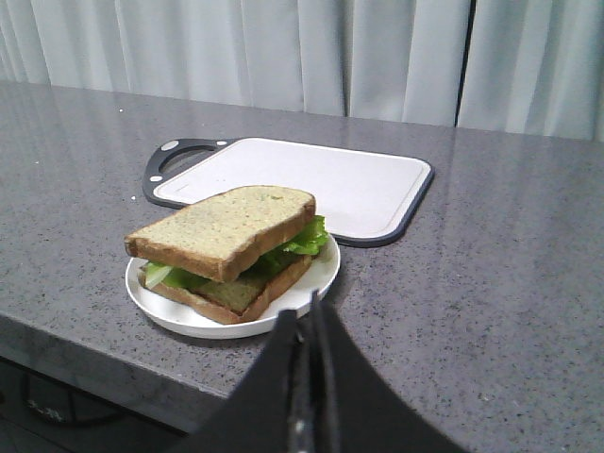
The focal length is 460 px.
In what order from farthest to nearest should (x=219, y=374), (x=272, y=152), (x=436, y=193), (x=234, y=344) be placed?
(x=272, y=152) → (x=436, y=193) → (x=234, y=344) → (x=219, y=374)

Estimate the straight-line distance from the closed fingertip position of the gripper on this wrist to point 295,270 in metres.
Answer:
0.281

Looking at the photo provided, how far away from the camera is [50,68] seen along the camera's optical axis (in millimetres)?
1135

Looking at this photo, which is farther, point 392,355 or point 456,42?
point 456,42

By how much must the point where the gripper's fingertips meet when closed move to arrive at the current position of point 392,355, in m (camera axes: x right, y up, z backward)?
(0.063, -0.067, -0.214)

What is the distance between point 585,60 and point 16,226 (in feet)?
2.548

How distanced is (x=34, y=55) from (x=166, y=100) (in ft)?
1.343

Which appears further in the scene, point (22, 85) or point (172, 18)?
point (22, 85)

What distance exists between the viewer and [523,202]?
540 millimetres

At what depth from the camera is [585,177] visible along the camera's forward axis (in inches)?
23.49

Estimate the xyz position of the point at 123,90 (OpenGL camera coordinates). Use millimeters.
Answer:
(-403, 287, -1071)

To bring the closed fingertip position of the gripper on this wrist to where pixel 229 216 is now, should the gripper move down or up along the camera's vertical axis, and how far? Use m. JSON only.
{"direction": "up", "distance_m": 0.031}

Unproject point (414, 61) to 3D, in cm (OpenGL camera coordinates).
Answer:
(19.2, 25.6, -77.6)

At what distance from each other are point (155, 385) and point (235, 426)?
29.2 cm

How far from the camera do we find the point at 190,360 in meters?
0.330

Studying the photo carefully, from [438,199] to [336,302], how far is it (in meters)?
0.231

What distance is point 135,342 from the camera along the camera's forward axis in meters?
0.349

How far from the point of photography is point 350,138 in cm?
75.5

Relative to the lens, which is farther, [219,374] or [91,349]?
[91,349]

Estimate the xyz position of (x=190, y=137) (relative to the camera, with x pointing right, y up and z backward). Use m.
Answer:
(-0.182, 0.131, -0.778)

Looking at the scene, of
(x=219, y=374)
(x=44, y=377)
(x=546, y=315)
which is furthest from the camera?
(x=44, y=377)

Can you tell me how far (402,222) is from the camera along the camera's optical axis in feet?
1.593

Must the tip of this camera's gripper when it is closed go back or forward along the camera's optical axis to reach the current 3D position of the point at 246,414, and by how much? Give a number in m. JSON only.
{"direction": "back", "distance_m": 0.046}

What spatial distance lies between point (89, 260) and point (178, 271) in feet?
0.441

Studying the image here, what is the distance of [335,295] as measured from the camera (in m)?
0.392

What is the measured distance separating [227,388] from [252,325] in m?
0.045

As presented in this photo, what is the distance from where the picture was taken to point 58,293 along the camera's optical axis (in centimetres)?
40.5
